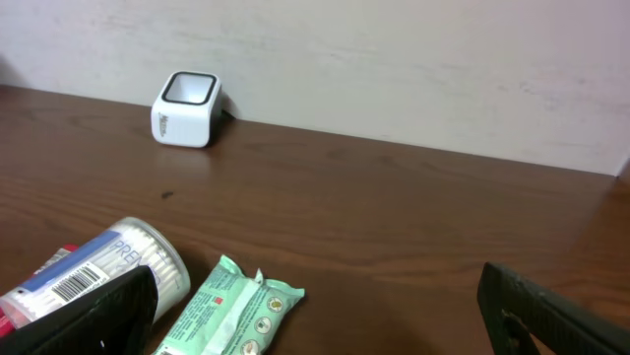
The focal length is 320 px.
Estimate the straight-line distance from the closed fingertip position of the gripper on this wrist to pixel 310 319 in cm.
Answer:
19.3

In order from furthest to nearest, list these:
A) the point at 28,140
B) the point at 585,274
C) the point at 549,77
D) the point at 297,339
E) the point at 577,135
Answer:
the point at 577,135 → the point at 549,77 → the point at 28,140 → the point at 585,274 → the point at 297,339

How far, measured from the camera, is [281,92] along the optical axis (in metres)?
0.583

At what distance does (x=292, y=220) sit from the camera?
1.238 feet

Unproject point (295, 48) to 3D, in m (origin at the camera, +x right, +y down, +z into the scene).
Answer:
(-0.028, -0.217, 0.544)

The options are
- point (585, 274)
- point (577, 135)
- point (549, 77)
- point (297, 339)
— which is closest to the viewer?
point (297, 339)

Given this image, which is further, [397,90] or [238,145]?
[397,90]

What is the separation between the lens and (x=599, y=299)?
12.86 inches

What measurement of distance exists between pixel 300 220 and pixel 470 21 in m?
0.412

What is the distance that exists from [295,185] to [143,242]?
245 mm

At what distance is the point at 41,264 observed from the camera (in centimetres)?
28.2

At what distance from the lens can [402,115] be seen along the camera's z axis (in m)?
0.584

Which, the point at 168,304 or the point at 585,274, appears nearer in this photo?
the point at 168,304

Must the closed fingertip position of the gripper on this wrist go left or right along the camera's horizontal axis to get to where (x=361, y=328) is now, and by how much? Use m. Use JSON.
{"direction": "right", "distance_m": 0.042}

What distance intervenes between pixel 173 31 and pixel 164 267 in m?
0.474

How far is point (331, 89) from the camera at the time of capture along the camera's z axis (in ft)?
1.878

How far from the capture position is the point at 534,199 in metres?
0.490

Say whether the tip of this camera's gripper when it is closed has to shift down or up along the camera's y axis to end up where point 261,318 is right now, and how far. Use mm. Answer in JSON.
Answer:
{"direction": "down", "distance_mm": 68}

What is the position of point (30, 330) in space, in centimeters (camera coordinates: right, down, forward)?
(-5.4, 2.9, 6.0)

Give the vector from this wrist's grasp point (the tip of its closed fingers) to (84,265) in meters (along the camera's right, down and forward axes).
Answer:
(-0.138, 0.019, 0.097)

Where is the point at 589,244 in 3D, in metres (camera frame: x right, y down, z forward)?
(0.358, 0.088, 0.409)

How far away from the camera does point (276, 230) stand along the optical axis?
35.8 cm

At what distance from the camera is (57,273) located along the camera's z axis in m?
0.185

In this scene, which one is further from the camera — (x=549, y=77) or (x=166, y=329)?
(x=549, y=77)

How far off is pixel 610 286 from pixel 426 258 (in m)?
0.202

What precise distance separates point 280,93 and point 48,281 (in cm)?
46.5

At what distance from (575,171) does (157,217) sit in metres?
0.719
